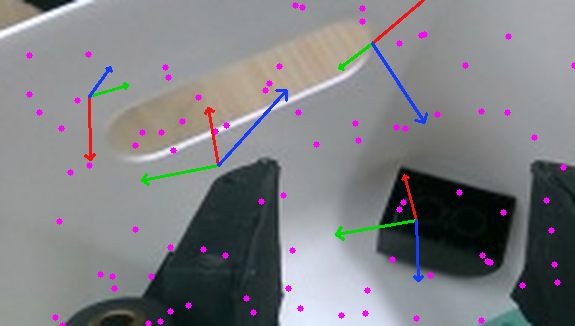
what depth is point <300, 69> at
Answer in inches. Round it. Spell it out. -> Thirteen inches
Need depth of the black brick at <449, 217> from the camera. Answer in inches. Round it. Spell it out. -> Nine inches
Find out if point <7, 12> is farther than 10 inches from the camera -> Yes
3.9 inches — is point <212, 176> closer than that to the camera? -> No
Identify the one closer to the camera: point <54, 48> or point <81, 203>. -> Point <54, 48>
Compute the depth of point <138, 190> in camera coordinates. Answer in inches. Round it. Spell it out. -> Eight inches
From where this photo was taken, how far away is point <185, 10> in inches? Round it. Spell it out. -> Six inches
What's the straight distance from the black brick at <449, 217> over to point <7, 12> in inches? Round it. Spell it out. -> Eleven inches
